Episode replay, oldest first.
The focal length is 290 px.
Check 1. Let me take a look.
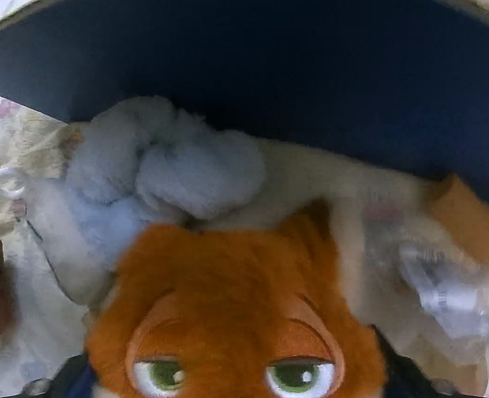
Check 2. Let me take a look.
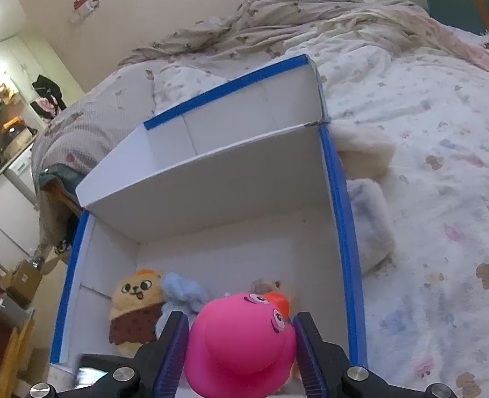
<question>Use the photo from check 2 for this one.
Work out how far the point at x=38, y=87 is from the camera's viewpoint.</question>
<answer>257.0 cm.</answer>
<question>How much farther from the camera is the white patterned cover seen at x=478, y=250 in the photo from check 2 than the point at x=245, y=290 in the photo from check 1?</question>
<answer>14.7 cm.</answer>
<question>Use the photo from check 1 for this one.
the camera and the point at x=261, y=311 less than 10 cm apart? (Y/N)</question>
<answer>Y.</answer>
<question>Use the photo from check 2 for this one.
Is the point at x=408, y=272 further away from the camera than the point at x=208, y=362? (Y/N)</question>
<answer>Y.</answer>
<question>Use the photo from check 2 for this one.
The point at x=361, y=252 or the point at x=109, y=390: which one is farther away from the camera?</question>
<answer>The point at x=361, y=252.</answer>
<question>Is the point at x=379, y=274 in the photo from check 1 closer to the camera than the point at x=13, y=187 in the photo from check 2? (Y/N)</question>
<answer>Y.</answer>
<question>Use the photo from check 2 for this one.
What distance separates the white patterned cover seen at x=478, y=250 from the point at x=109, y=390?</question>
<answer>33.9 cm.</answer>
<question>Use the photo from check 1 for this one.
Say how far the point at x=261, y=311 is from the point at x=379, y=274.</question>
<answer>6.0 cm.</answer>
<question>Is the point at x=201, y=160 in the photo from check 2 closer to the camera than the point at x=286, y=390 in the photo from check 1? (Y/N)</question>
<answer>N.</answer>
